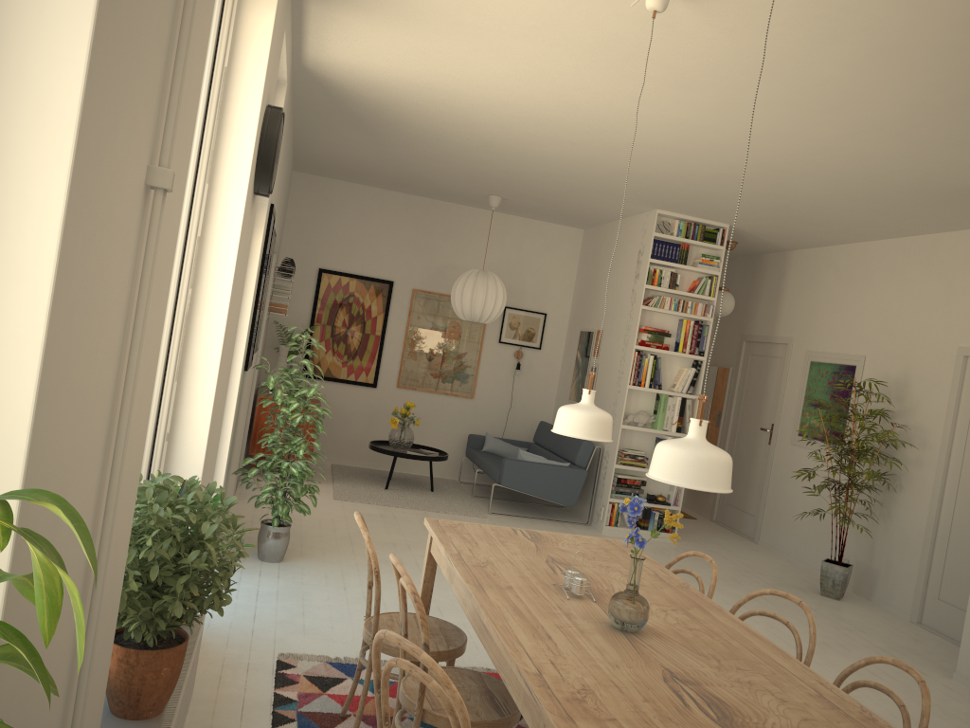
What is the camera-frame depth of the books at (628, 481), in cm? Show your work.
Edge pixels: (614, 480), (646, 485)
Real span parallel to the image plane: about 29.0 cm
Span in the image = sqrt((646 - 614)^2 + (485 - 480)^2) = 32 px
Focal length: about 840 px
Depth = focal length * real span / span in the image = 840 * 29.0 / 32 = 761.2 cm
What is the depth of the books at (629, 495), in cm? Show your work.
Edge pixels: (610, 497), (642, 495)
Real span parallel to the image plane: about 28.6 cm
Span in the image = sqrt((642 - 610)^2 + (497 - 495)^2) = 32 px
Depth = focal length * real span / span in the image = 840 * 28.6 / 32 = 750.8 cm
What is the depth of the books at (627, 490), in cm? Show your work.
Edge pixels: (611, 490), (643, 492)
Real span parallel to the image plane: about 28.7 cm
Span in the image = sqrt((643 - 611)^2 + (492 - 490)^2) = 32 px
Depth = focal length * real span / span in the image = 840 * 28.7 / 32 = 753.4 cm
